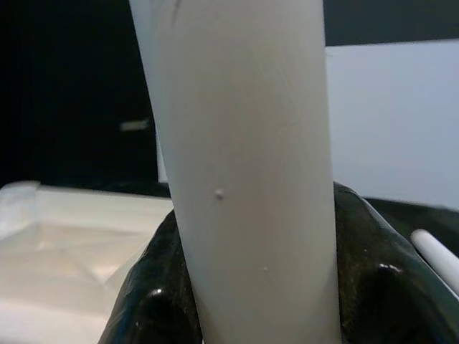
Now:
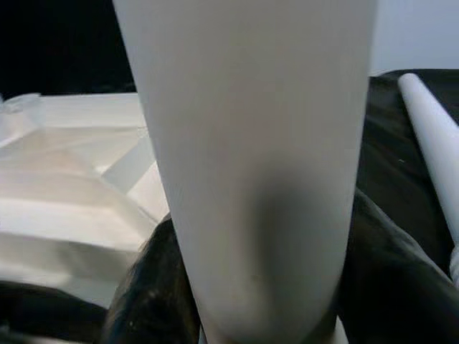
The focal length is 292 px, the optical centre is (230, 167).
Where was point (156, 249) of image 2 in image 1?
on the gripper
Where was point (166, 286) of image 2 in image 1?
on the gripper
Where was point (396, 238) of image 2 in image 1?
on the gripper
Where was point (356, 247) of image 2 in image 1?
on the gripper
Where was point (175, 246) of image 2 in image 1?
on the gripper
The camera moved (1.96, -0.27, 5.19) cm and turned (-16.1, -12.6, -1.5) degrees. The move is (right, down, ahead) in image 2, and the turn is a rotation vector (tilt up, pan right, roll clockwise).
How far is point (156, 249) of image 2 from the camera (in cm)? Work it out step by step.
Match in image 1: it moves with the camera, so can't triangulate
Estimated depth: about 6.3 cm
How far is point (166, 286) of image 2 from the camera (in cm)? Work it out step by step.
Match in image 1: it moves with the camera, so can't triangulate
Estimated depth: about 5.5 cm
